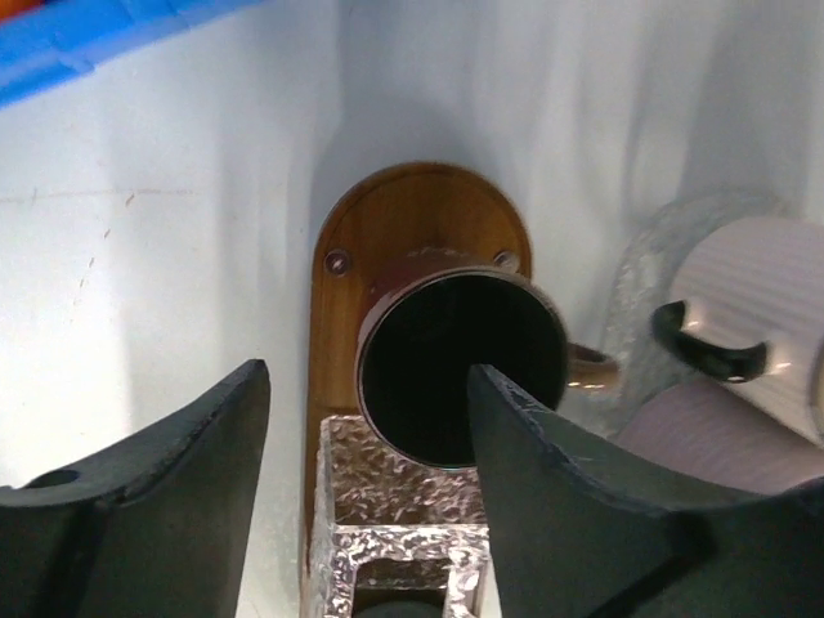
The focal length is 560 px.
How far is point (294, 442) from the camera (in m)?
0.296
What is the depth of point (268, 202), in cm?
25.8
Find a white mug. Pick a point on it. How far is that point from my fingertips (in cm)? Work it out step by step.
Where the fingertips would meet: pixel (367, 380), depth ≈ 14.9 cm
White mug: pixel (788, 314), depth ≈ 21.3 cm
Forward = object depth − fingertip depth = 21.3 − 14.9 = 6.4 cm
Right of the fingertips ≈ 16.3 cm
Down from the fingertips ≈ -1.7 cm
Total distance = √(forward² + right² + down²) = √(6.4² + 16.3² + (-1.7)²) = 17.6 cm
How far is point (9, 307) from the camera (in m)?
0.258
